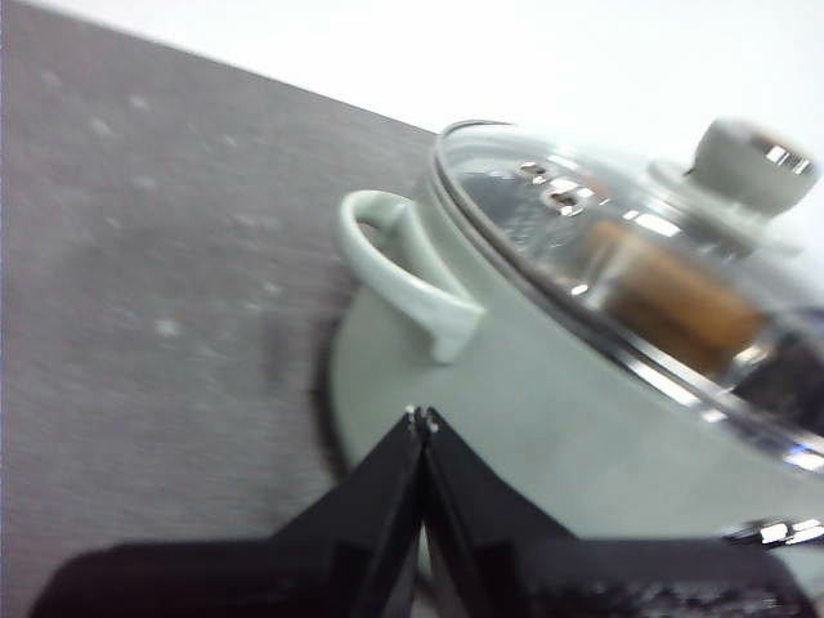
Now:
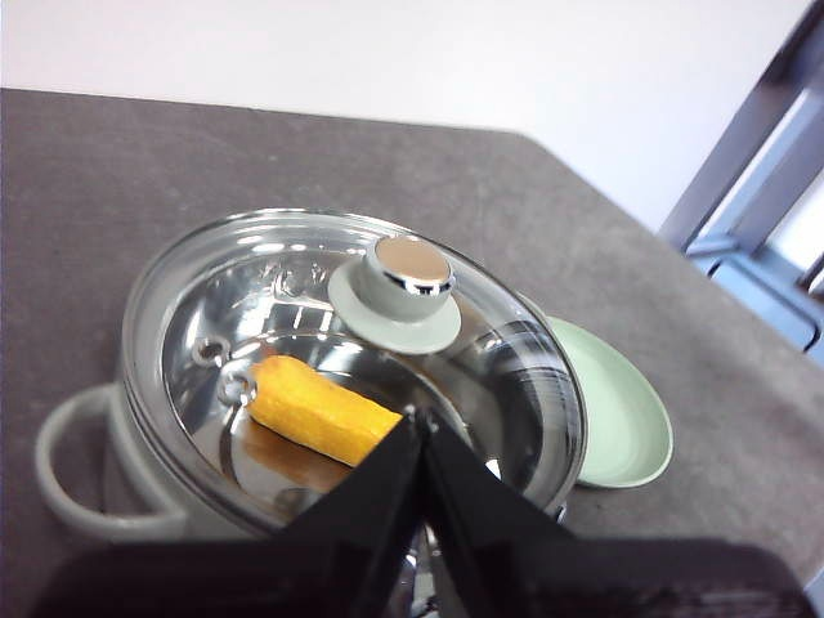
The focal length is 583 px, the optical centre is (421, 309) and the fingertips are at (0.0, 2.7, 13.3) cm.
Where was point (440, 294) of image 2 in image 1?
[804, 176]
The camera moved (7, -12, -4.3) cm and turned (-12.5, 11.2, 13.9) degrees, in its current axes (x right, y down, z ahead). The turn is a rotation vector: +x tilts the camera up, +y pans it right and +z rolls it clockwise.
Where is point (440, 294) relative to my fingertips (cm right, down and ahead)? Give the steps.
In image 1: (804, 176)
Lens distortion: small
Without the rotation = (804, 176) rotated by (12.5, -11.2, -13.9) degrees = (628, -22)
Shift in y = -22 - 294 = -316 px
Pixels from centre = -22 - 309 = -331 px
Depth = (focal length * move down - pixels from centre * move ahead) / shift = (583 * (-12) - (-331) * (-4.3)) / (-316) = (-6996 - 1423.3) / (-316) = -8419.3 / (-316) = 26.6 cm
Right of the camera = (x - centre x) * depth / focal length = (440 - 421) * 26.6 / 583 = 0.9 cm
Down from the camera = (y - centre y) * depth / focal length = (294 - 309) * 26.6 / 583 = -0.7 cm
Offset = (right, down, depth) - fingertips = (0.9, -0.7, 26.6) - (0.0, 2.7, 13.3) = (0.9, -3.4, 13.3) cm
Between the fingers? no
